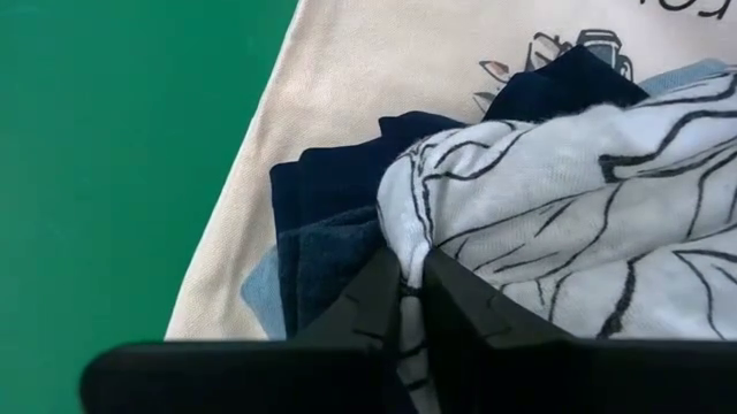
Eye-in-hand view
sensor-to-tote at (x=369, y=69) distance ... 163 mm
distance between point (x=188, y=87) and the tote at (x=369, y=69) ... 78 mm
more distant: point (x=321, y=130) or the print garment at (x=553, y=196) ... point (x=321, y=130)
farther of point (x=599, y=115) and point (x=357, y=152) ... point (x=357, y=152)
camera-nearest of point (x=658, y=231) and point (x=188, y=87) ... point (x=658, y=231)
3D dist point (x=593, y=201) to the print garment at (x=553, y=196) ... 12 mm
